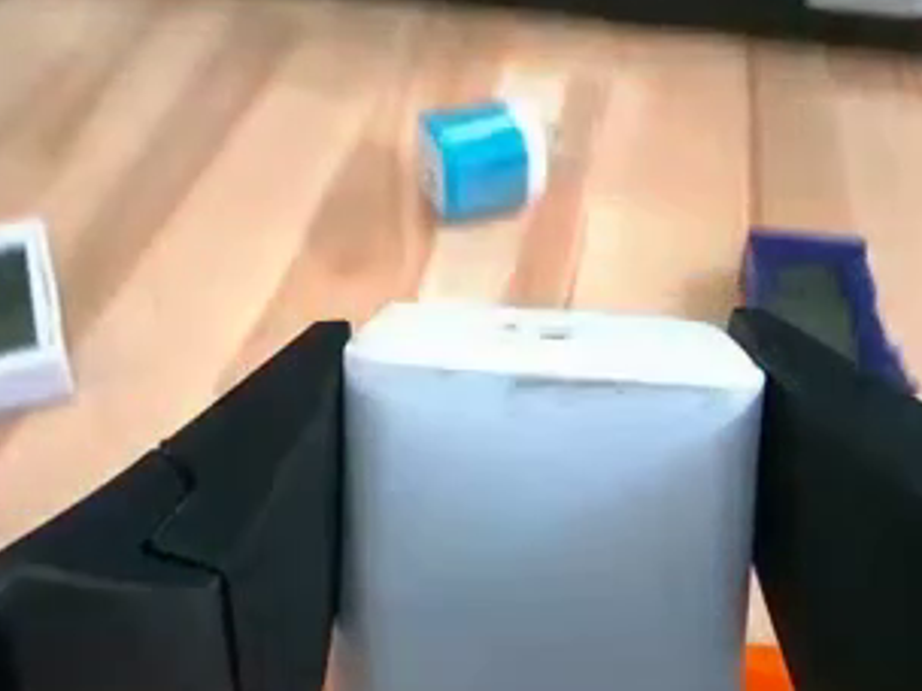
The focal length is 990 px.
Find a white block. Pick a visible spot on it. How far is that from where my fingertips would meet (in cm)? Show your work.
Where the fingertips would meet: pixel (558, 370), depth ≈ 10.9 cm
White block: pixel (553, 516), depth ≈ 9.1 cm
Forward = object depth - fingertip depth = 9.1 - 10.9 = -1.8 cm
Right of the fingertips ≈ -0.2 cm
Down from the fingertips ≈ 1.0 cm
Straight-line distance = √(forward² + right² + down²) = √((-1.8)² + (-0.2)² + 1.0²) = 2.1 cm
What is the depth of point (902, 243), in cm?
31.6
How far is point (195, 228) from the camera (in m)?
0.316
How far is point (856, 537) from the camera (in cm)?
7.4
